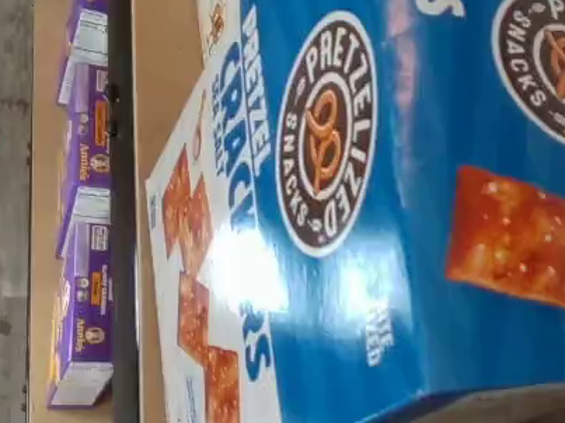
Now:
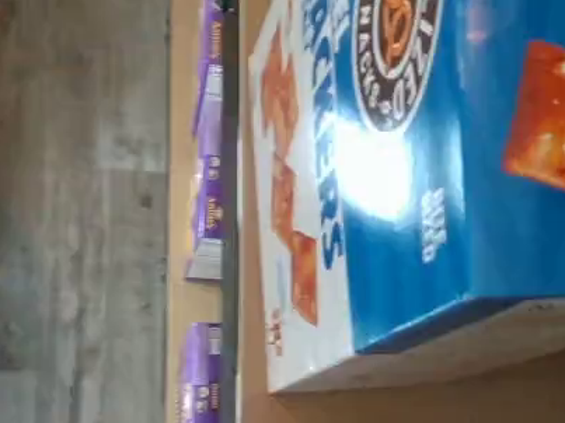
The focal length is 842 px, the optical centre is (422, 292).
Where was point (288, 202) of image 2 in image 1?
[200, 318]
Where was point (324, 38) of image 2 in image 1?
[242, 163]
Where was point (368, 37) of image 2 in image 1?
[292, 162]
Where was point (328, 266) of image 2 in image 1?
[254, 378]
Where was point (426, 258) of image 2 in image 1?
[372, 361]
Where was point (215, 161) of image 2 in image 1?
[83, 282]
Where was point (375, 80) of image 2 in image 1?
[302, 201]
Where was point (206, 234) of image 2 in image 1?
[76, 358]
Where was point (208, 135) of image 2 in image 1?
[76, 256]
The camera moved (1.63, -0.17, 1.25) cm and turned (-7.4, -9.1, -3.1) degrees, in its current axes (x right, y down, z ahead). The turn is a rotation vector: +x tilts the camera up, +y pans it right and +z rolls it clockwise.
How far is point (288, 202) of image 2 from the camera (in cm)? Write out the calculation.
Match in image 1: (200, 318)
Lens distortion: small
With the camera's turn undone = (200, 318) rotated by (7.4, 9.1, 3.1) degrees = (340, 201)
Shift in x = 340 - 288 = 52 px
Pixels from centre = 340 - 422 = -82 px
Depth = (focal length * move right - pixels from centre * move ahead) / shift = (842 * 1.63 - (-82) * 1.25) / 52 = (1372.46 - (-102.5)) / 52 = 1474.96 / 52 = 28.4 cm
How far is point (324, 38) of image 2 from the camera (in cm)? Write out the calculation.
Match in image 1: (242, 163)
Lens distortion: small
With the camera's turn undone = (242, 163) rotated by (7.4, 9.1, 3.1) degrees = (385, 46)
Shift in x = 385 - 324 = 61 px
Pixels from centre = 385 - 422 = -37 px
Depth = (focal length * move right - pixels from centre * move ahead) / shift = (842 * 1.63 - (-37) * 1.25) / 61 = (1372.46 - (-46.25)) / 61 = 1418.71 / 61 = 23.3 cm
